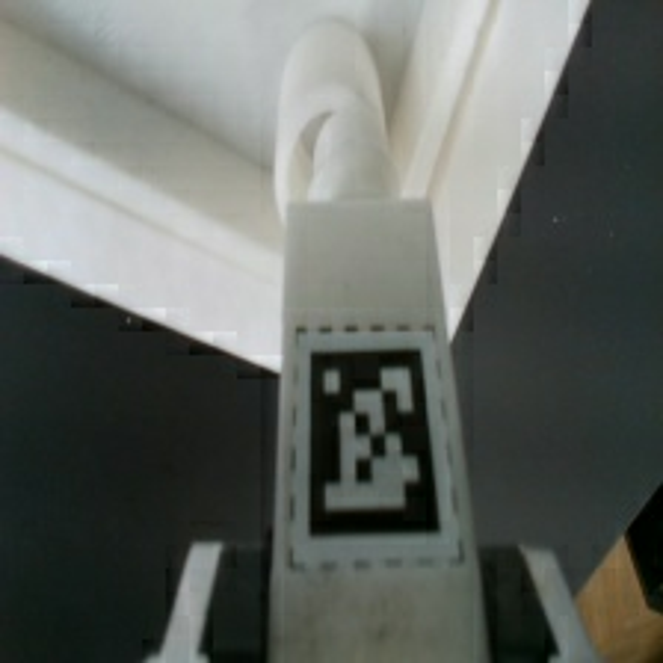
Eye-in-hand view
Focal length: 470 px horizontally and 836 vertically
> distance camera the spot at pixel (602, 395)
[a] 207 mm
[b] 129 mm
a
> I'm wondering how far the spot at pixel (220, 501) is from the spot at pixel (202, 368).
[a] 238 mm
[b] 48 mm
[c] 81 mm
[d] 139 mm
b
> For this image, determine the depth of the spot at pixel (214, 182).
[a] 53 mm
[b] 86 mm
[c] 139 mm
c
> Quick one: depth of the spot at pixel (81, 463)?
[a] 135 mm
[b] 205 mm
b
